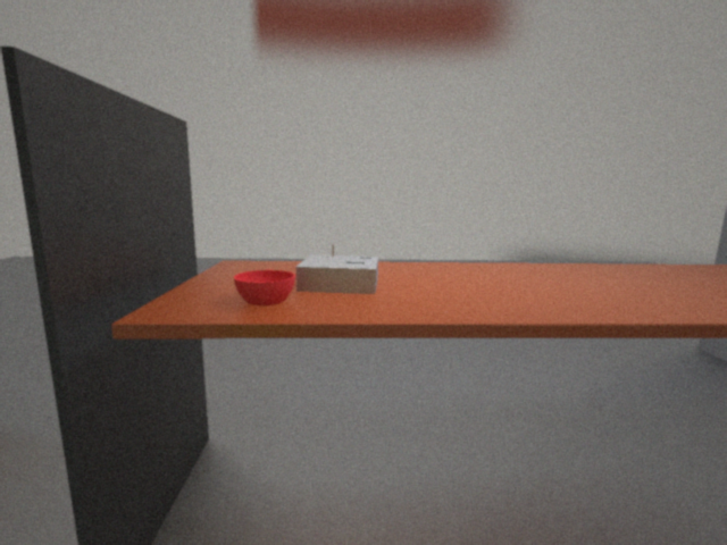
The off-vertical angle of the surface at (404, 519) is 90 deg.
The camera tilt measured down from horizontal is 12 deg.
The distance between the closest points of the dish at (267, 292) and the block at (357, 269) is 4 centimetres.
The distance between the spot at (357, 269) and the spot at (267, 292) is 23 centimetres.
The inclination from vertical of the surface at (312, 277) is 0 deg.
